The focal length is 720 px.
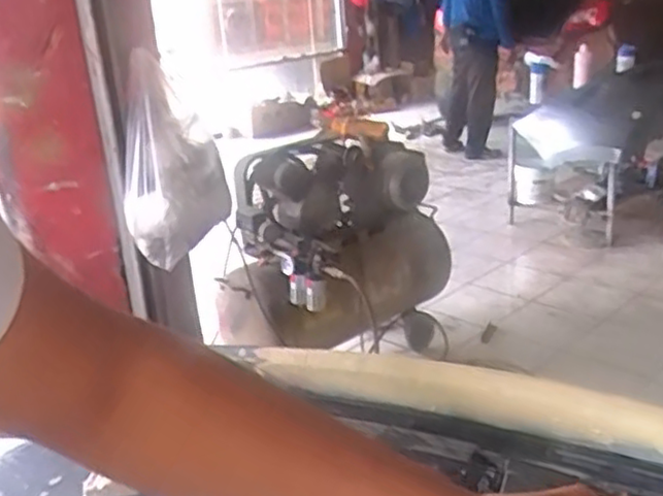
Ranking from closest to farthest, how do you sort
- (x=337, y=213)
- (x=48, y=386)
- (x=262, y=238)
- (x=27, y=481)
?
(x=48, y=386)
(x=27, y=481)
(x=262, y=238)
(x=337, y=213)

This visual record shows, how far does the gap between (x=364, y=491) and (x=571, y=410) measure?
31.6 centimetres

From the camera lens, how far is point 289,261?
2.15 metres

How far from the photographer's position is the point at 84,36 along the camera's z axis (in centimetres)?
133.7

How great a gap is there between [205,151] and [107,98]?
210 millimetres

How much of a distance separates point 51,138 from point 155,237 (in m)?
0.28

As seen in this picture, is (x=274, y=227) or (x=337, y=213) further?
(x=337, y=213)

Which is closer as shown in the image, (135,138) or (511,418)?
(511,418)

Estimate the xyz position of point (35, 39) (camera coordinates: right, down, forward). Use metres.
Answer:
(-0.552, -0.389, 1.346)

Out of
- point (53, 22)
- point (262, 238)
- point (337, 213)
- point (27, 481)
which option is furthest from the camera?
point (337, 213)

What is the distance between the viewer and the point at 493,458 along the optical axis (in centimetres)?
61.4

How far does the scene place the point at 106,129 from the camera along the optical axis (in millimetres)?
1384

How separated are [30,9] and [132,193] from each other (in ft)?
1.25

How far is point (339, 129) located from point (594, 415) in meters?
2.06

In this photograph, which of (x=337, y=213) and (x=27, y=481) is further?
(x=337, y=213)

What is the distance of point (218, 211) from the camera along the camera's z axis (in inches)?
53.95

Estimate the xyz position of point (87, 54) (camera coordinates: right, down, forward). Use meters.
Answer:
(-0.456, -0.362, 1.346)

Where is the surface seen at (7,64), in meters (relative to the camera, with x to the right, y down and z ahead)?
(-0.608, -0.345, 1.354)

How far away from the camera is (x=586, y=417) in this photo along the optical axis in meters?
0.65

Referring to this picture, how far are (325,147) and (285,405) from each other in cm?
219.7

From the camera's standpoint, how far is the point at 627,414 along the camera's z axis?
63.5 centimetres

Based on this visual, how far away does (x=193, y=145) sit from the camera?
1.43 meters

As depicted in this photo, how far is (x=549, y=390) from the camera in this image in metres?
0.67
